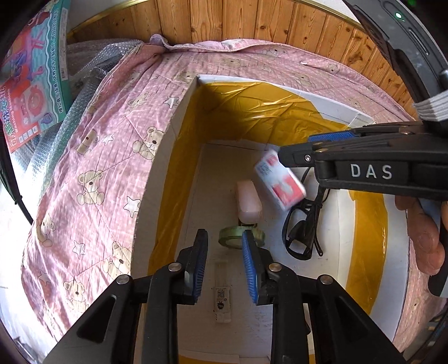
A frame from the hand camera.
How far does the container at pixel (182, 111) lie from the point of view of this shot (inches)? 5.4
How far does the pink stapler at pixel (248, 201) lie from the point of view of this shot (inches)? 7.2
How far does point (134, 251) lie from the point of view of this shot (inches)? 3.4
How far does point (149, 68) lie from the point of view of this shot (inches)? 12.8
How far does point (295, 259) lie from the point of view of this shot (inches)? 7.6
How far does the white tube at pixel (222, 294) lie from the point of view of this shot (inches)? 6.8
